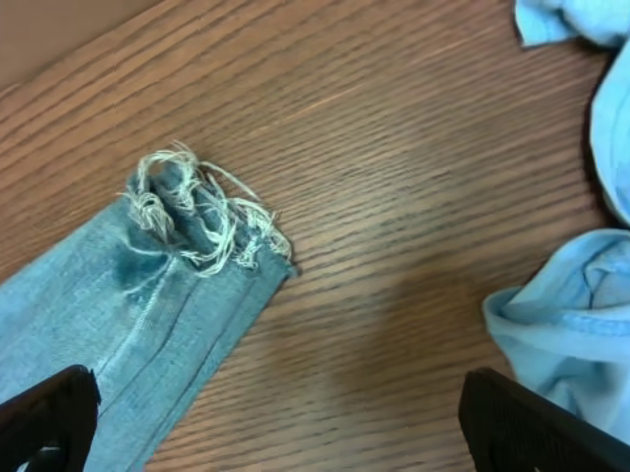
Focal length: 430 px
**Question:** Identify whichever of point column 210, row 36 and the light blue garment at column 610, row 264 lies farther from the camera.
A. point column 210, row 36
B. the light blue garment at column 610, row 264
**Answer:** A.

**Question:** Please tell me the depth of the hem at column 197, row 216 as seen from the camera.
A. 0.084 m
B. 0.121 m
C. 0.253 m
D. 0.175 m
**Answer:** D.

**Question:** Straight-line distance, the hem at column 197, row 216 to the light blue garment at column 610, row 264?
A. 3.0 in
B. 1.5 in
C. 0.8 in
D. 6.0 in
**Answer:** D.

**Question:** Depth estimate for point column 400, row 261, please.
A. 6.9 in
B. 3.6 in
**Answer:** A.

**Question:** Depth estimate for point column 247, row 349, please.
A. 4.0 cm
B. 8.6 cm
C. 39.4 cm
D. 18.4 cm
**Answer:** D.

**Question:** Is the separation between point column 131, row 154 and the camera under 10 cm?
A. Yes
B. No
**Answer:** B.

